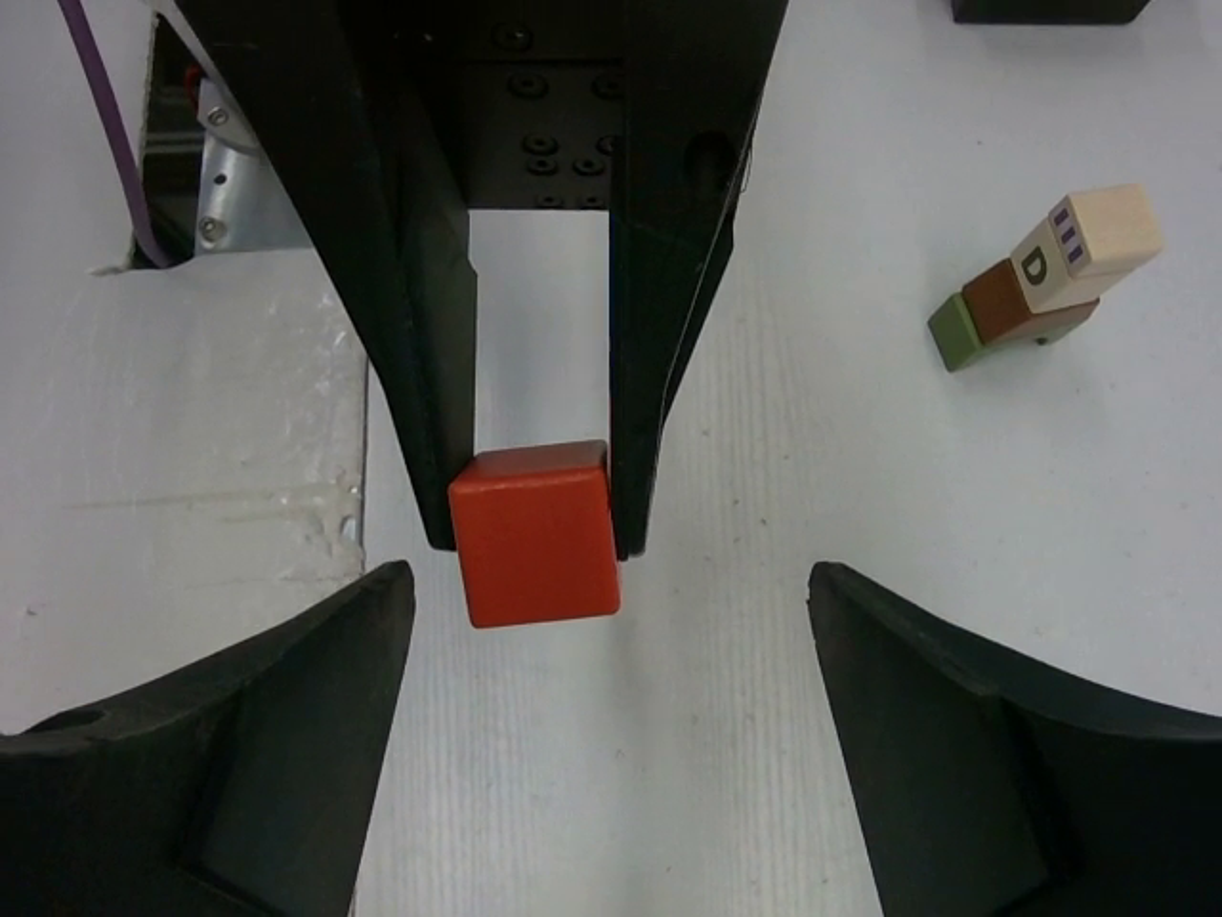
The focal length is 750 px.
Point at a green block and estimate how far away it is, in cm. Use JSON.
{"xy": [951, 325], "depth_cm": 35.7}
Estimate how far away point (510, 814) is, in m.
0.317
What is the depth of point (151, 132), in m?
0.388
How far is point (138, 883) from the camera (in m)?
0.065
